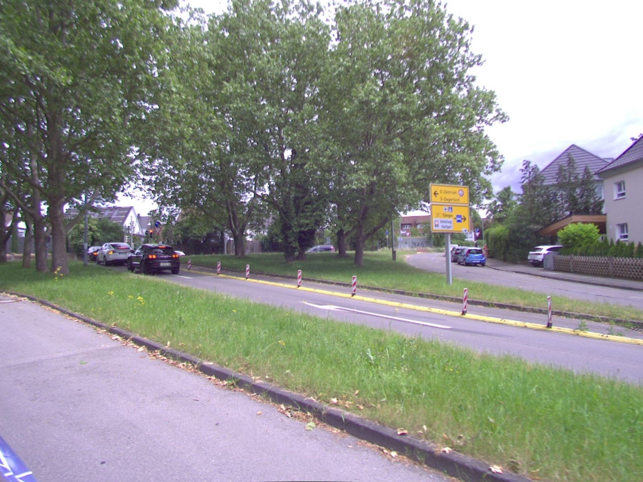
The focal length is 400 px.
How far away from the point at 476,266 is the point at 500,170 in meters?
11.4

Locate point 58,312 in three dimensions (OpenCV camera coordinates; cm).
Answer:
(-568, 150, 849)

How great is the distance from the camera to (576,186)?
33750 millimetres

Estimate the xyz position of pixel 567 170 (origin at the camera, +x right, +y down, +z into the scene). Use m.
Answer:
(20.27, -5.68, 33.74)

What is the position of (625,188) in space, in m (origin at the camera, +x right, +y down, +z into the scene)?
(20.28, -3.42, 27.47)

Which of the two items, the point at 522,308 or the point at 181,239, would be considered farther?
the point at 181,239

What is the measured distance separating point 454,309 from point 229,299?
243 inches

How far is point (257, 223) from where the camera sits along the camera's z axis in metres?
42.8

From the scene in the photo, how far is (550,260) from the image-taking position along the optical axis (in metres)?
28.2

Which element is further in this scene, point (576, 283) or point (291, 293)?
point (576, 283)

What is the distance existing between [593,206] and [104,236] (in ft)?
202

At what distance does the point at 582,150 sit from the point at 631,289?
25.1 m

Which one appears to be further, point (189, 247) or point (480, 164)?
point (189, 247)

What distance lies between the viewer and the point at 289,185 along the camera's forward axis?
2517cm

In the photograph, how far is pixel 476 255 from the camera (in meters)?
34.5

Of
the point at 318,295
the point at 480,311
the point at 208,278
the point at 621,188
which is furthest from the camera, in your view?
the point at 621,188

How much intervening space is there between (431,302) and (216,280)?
10324 millimetres

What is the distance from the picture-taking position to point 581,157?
124ft

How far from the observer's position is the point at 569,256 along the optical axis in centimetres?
2601

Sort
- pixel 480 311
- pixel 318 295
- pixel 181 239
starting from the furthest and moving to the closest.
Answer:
pixel 181 239
pixel 318 295
pixel 480 311

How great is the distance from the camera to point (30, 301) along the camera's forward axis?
33.1 ft

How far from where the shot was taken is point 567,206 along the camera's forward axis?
107 feet

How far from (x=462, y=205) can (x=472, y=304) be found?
212 inches
